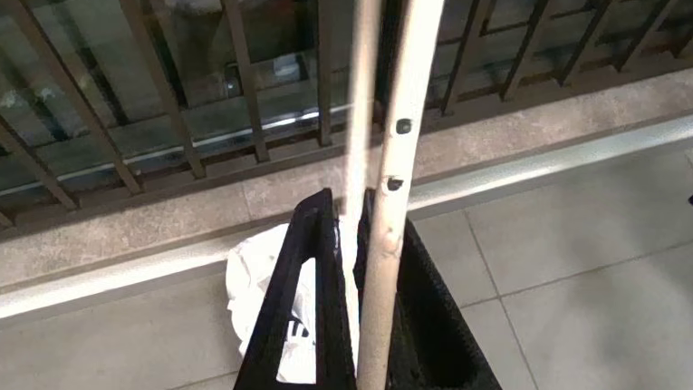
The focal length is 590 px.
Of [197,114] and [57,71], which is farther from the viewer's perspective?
[197,114]

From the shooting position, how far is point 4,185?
1.027m

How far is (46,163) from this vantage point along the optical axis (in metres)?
1.002

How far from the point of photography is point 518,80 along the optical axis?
1.222 meters

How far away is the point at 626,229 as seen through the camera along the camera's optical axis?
1526mm

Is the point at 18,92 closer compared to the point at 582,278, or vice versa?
the point at 18,92

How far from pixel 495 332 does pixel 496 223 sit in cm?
27.3

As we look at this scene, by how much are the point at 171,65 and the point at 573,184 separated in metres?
1.091

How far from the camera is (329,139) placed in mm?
1204

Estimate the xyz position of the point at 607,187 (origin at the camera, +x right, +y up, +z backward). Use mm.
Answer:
(657, 17, -1565)

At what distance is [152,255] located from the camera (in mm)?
1191

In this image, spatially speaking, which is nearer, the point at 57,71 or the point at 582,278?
the point at 57,71

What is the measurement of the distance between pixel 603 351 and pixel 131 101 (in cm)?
117.8

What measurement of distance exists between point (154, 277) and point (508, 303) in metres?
0.849

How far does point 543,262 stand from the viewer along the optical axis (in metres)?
1.480

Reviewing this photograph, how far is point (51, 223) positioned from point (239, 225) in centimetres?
38.0

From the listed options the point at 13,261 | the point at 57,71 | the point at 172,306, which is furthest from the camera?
the point at 172,306

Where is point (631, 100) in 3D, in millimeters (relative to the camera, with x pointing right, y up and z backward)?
(615, 204, -1354)

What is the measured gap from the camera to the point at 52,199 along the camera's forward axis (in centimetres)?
112.6

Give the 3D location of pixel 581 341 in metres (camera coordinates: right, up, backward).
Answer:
(0.545, -0.345, -1.414)

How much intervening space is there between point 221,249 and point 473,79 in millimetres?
664

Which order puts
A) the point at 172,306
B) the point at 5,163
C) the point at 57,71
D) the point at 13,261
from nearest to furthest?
the point at 57,71
the point at 5,163
the point at 13,261
the point at 172,306

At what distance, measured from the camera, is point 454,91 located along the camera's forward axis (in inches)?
46.81
